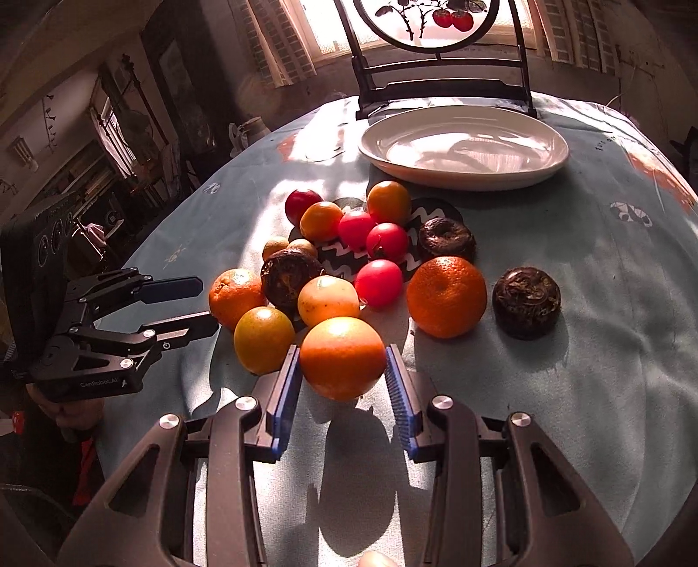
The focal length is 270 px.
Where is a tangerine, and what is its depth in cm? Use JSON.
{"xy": [447, 290], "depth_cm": 12.7}
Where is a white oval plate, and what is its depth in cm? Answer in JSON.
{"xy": [463, 148], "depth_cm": 27.6}
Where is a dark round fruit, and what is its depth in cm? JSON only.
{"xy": [527, 302], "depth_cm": 11.9}
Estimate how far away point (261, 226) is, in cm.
28.5
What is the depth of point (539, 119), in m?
0.31
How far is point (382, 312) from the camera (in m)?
0.17
